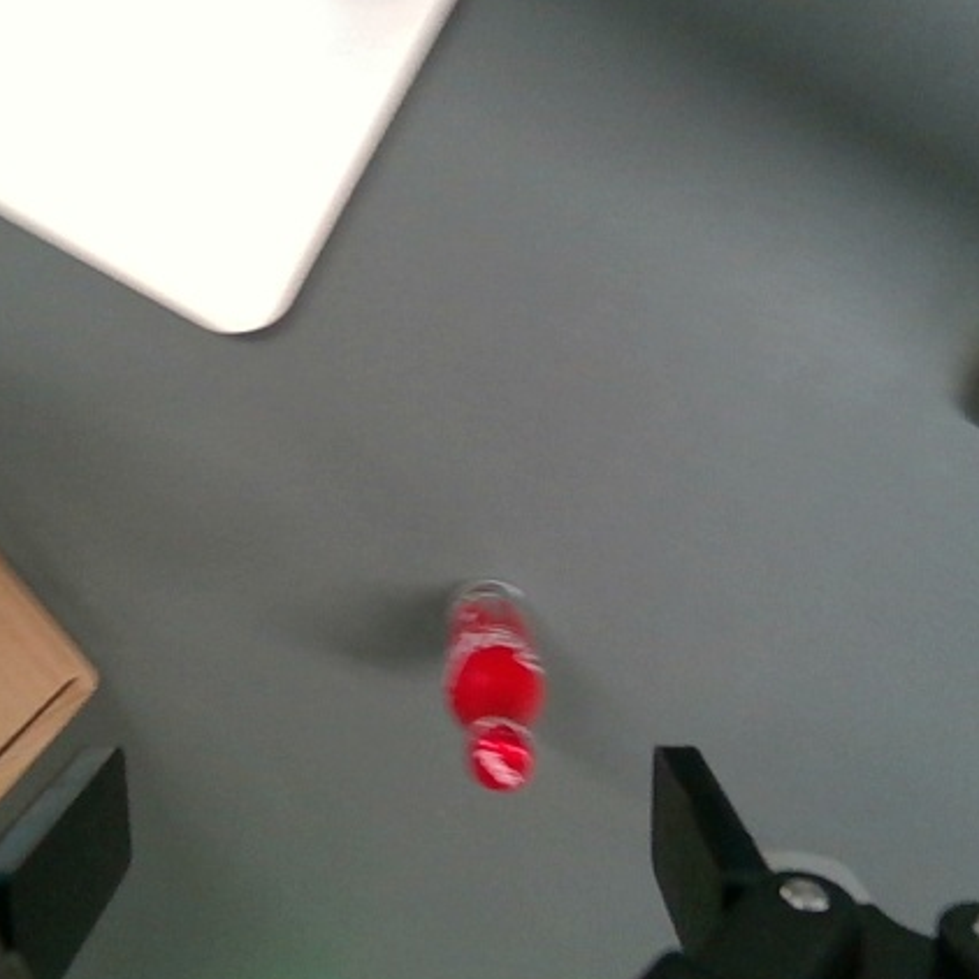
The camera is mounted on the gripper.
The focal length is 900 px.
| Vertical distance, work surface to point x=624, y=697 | 0.0 centimetres |
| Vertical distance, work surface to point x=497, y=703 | 14.0 centimetres |
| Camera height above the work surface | 56.5 centimetres |
